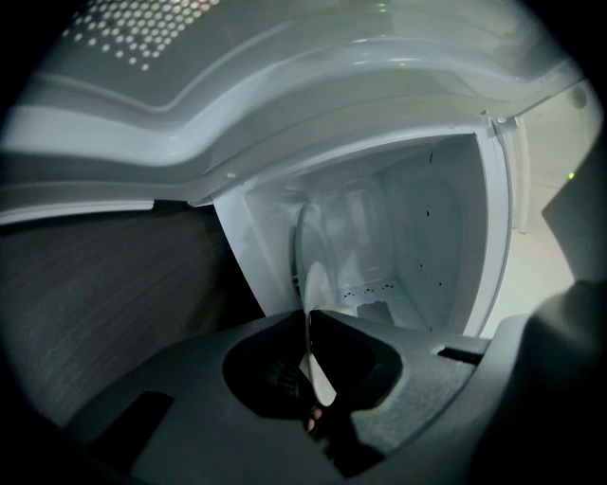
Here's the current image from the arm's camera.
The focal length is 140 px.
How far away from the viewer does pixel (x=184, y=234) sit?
Approximately 8.8cm.
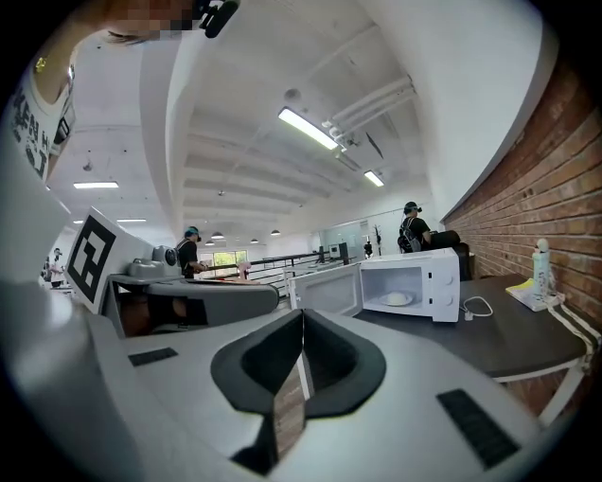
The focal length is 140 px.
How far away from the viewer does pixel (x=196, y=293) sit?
Approximately 8.2cm.
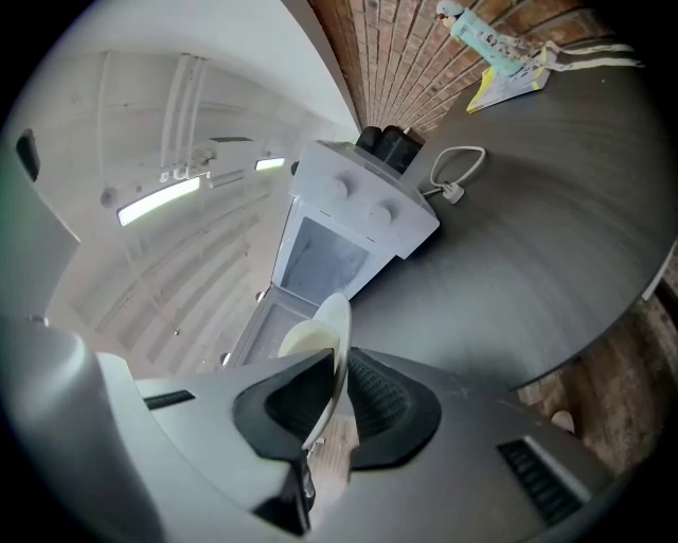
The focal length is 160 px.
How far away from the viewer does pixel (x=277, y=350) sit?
Approximately 41.5cm.
